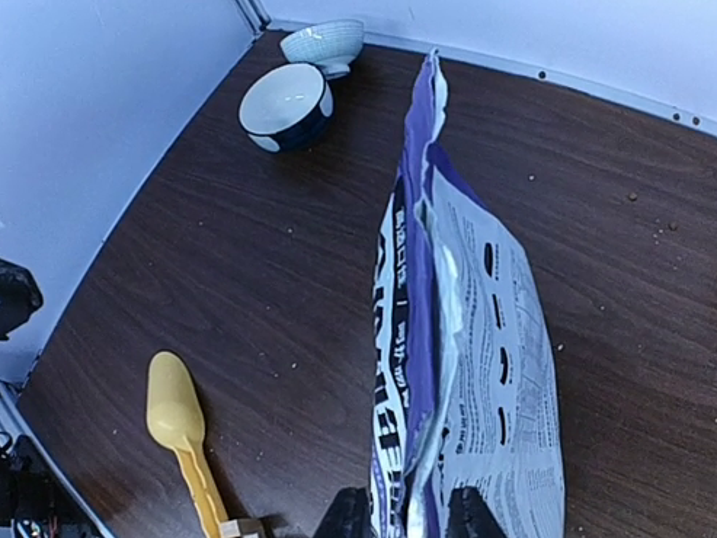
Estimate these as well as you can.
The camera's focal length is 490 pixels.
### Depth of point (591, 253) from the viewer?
That's 42.8 cm.

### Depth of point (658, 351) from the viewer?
That's 37.2 cm.

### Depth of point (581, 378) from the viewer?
That's 38.7 cm.

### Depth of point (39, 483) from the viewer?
That's 48.4 cm.

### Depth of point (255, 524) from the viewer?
That's 40.7 cm.

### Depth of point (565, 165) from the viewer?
That's 47.3 cm.

